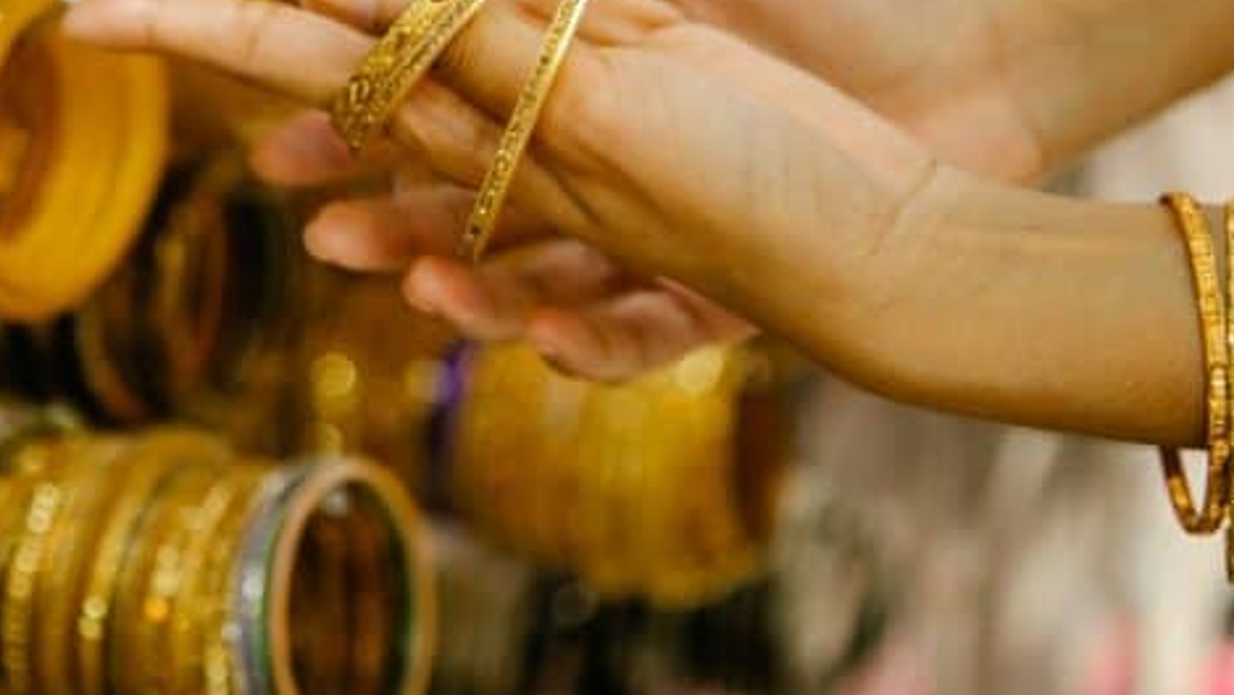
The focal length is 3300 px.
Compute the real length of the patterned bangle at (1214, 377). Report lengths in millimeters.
About 60 mm.
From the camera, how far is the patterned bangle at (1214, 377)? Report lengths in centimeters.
About 57.6 cm from the camera.
